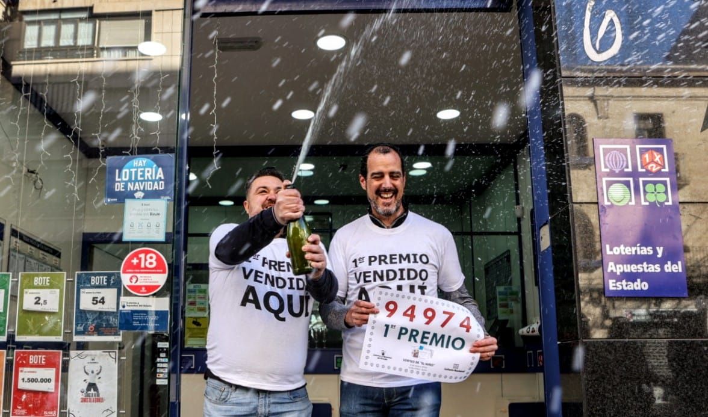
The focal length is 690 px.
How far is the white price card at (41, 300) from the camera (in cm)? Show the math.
Opposite edges: (22, 298), (60, 300)
Physical size ≈ 22.8 cm
Size in the image = sqrt((60 - 22)^2 + (300 - 298)^2) = 38 px
Depth = focal length * physical size / size in the image = 690 * 22.8 / 38 = 414.0 cm
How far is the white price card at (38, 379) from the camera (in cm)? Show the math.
Opposite edges: (18, 377), (55, 380)
Physical size ≈ 22.3 cm
Size in the image = sqrt((55 - 18)^2 + (380 - 377)^2) = 37 px
Depth = focal length * physical size / size in the image = 690 * 22.3 / 37 = 415.9 cm
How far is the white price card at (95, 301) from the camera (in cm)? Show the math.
Opposite edges: (79, 300), (117, 300)
Physical size ≈ 23.2 cm
Size in the image = 117 - 79 = 38 px
Depth = focal length * physical size / size in the image = 690 * 23.2 / 38 = 421.3 cm
